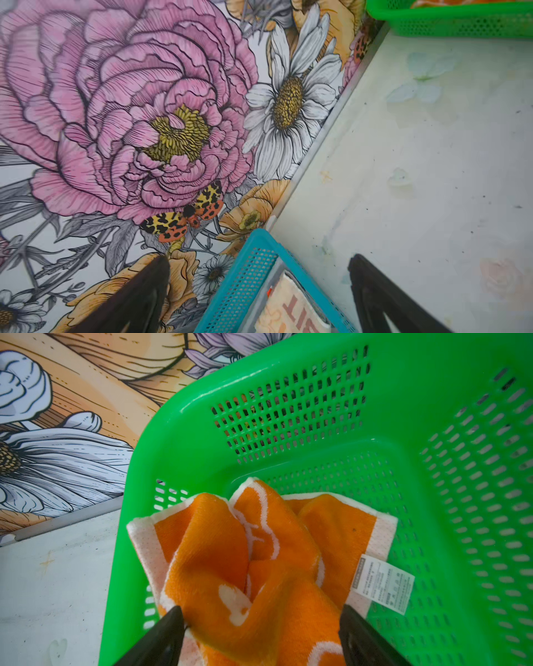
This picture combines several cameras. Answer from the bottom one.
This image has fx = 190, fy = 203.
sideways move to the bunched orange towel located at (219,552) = left 3cm
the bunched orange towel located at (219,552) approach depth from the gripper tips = 4cm
